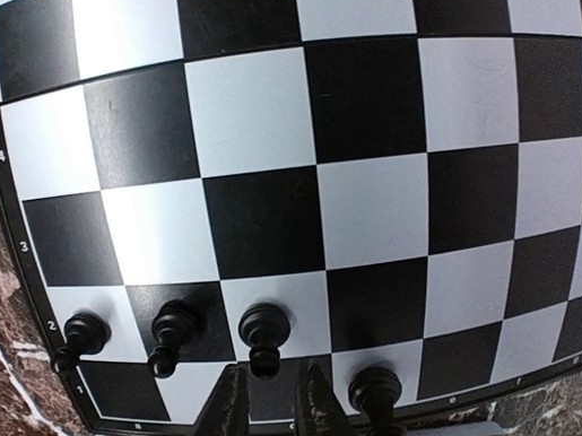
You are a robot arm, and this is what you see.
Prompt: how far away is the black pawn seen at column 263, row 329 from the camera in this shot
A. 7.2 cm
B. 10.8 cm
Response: B. 10.8 cm

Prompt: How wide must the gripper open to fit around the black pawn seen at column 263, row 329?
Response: 1.3 cm.

